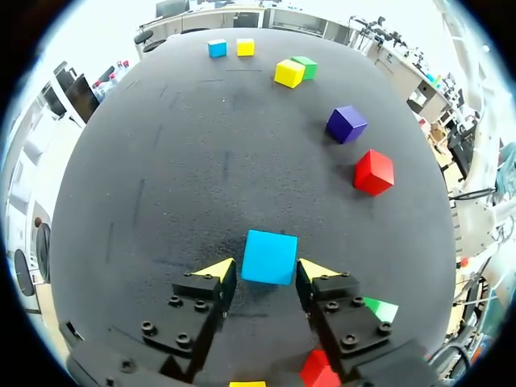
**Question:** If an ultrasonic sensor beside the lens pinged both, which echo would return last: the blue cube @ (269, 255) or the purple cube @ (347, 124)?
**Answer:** The purple cube.

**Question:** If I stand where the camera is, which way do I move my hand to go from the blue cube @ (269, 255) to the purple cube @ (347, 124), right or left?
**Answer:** Right.

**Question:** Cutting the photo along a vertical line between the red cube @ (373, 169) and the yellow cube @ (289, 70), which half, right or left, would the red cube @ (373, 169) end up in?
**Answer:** Right.

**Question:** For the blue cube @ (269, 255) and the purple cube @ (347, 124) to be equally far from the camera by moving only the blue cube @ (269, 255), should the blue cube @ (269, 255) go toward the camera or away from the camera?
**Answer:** Away from the camera.

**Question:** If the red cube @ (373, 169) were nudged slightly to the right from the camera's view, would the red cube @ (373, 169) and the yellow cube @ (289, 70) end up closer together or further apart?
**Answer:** Further apart.

